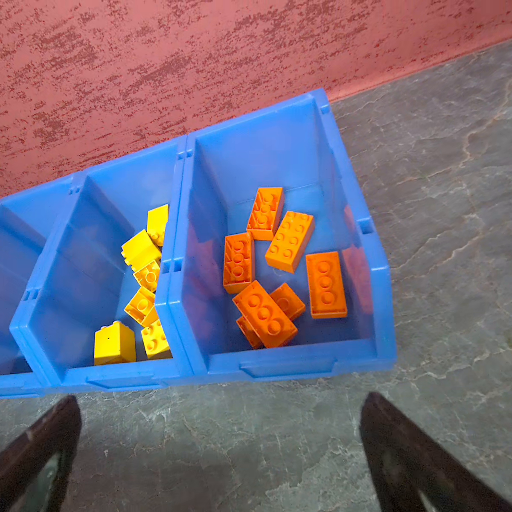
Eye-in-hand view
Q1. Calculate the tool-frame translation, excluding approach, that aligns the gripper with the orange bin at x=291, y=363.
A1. 5.9 cm right, then 8.5 cm down

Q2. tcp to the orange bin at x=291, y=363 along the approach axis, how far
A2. 9.8 cm

